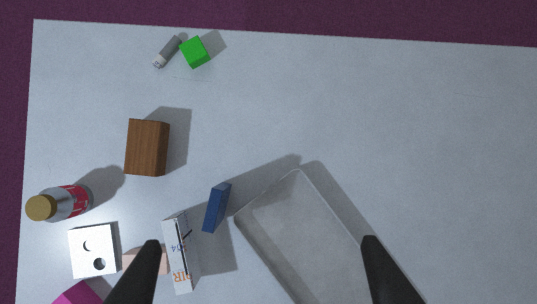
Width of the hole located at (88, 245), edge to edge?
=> roughly 16 mm
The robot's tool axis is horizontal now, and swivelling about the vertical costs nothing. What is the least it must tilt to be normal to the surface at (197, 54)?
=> roughly 90°
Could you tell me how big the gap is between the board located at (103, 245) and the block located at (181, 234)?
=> roughly 84 mm
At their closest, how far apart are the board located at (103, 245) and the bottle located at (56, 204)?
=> roughly 17 mm
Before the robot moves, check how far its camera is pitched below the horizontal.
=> roughly 89°
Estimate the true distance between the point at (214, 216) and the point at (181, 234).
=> roughly 71 mm
